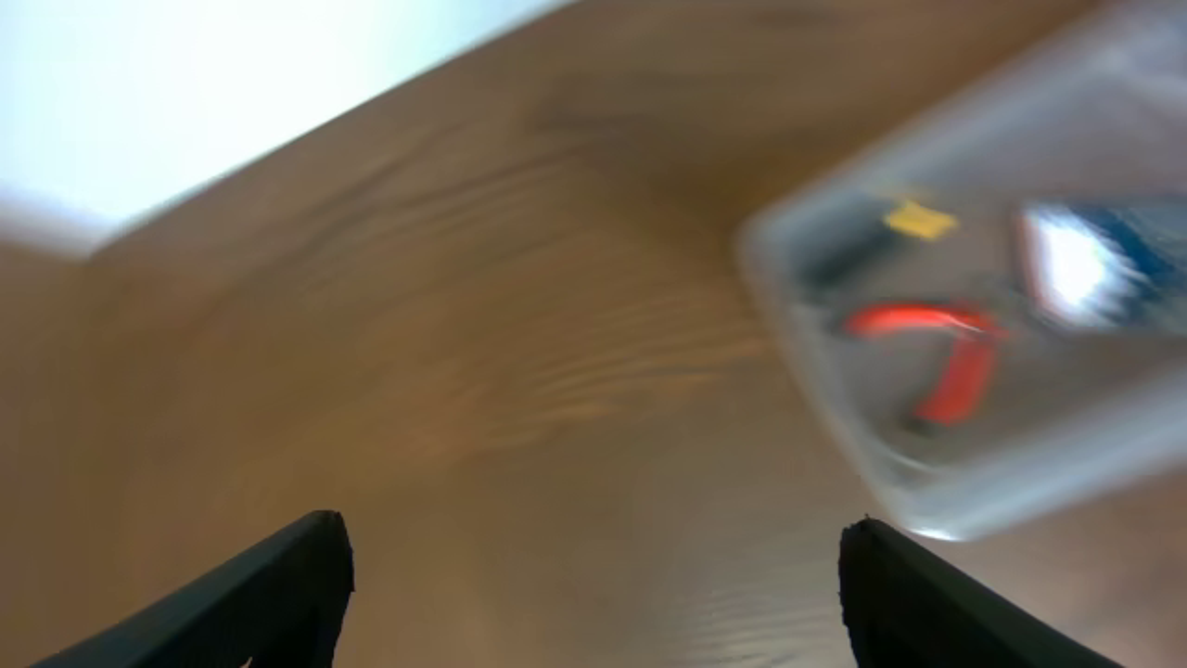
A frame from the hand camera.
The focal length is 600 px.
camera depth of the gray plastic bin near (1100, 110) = 15 inches
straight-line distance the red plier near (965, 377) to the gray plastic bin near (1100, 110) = 8 inches
